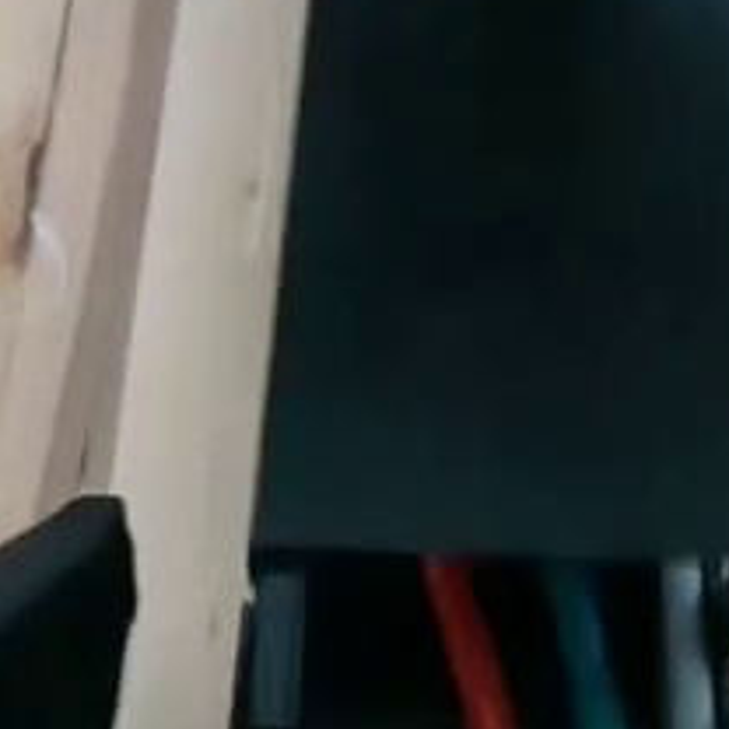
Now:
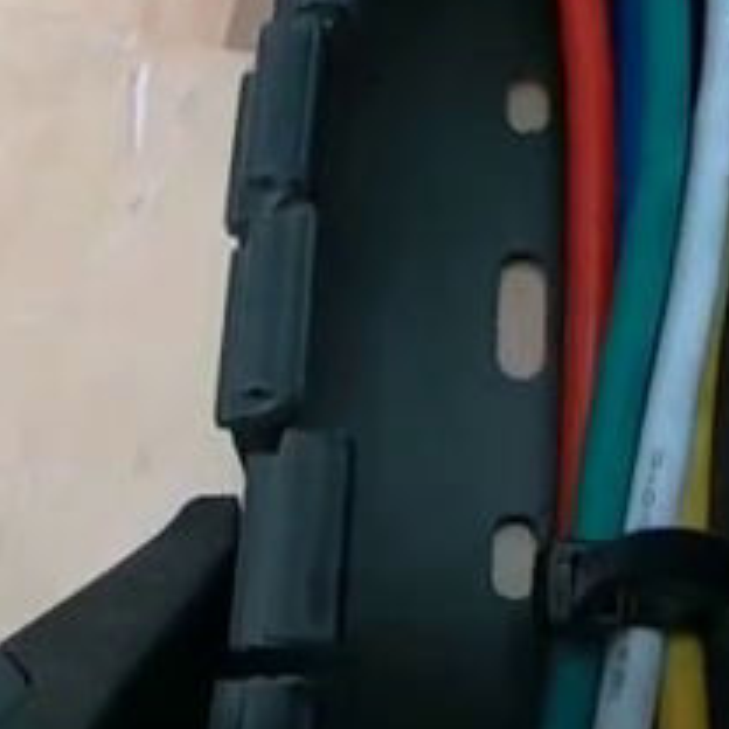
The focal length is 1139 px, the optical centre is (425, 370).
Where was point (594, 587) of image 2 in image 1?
moved
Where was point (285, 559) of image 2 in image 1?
moved
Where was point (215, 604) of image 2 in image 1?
on the gripper
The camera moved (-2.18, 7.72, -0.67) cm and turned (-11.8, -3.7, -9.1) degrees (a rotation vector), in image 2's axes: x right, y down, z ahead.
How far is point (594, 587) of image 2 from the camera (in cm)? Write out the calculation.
In image 1: it moved, so can't triangulate
Depth by eye ≈ 9.6 cm
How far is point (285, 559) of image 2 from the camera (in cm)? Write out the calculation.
In image 1: it moved, so can't triangulate
Depth by eye ≈ 7.4 cm
